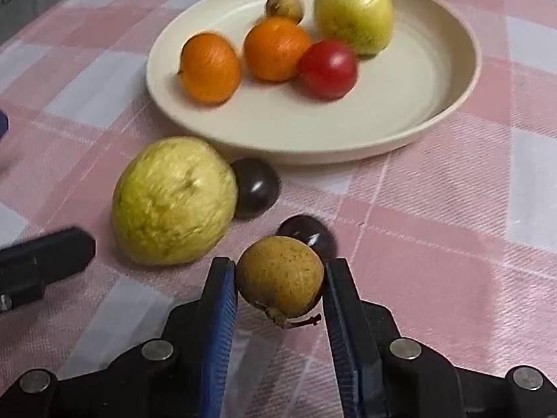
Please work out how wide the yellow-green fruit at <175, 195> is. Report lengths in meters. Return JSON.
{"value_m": 0.05}

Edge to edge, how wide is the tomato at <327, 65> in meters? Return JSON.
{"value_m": 0.03}

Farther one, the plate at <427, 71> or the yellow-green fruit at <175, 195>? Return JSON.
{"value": "plate"}

